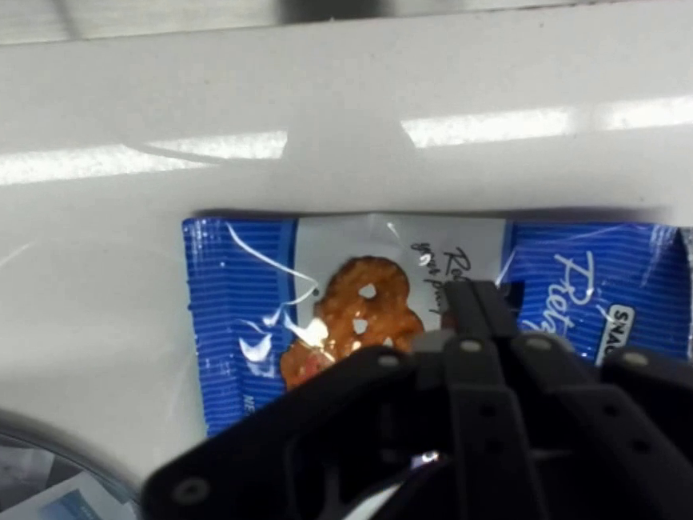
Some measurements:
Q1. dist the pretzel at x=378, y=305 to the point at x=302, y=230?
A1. Straight line: 3.7 centimetres.

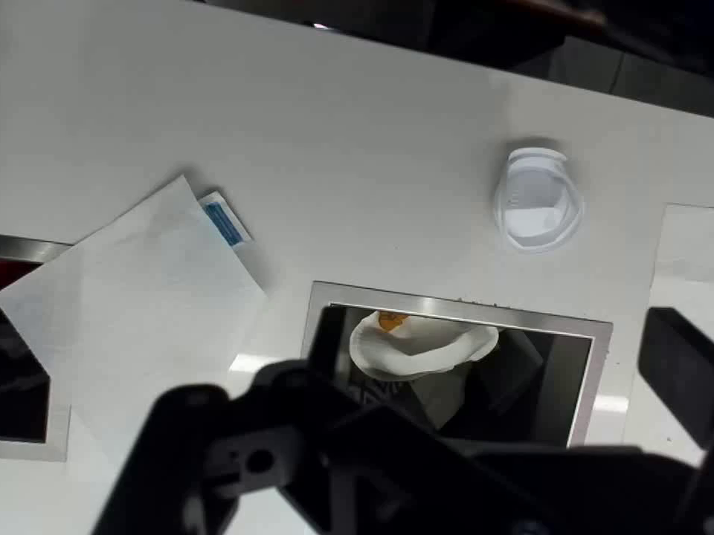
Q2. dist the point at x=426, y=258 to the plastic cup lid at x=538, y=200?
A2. Straight line: 11.0 centimetres.

